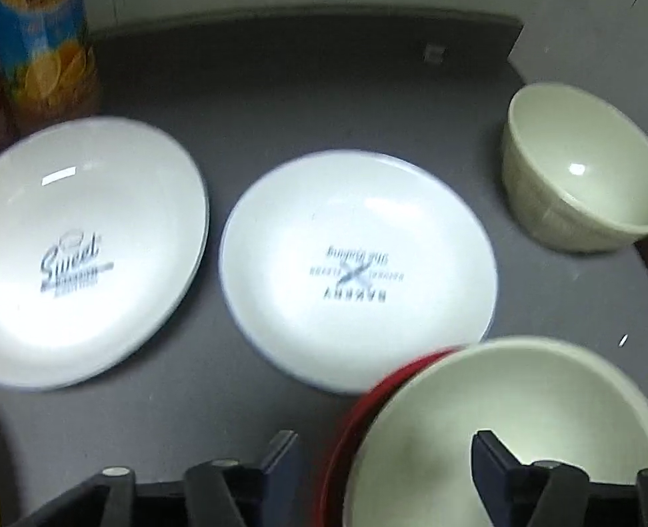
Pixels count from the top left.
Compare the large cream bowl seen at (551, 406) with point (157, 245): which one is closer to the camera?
The large cream bowl seen at (551, 406)
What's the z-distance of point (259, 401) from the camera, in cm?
About 27.6 centimetres
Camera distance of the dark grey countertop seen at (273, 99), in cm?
About 41.5 centimetres
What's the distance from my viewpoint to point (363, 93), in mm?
About 433 millimetres
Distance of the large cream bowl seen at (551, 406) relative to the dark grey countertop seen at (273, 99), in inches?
About 13.1 inches
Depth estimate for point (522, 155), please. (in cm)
About 30.7 centimetres
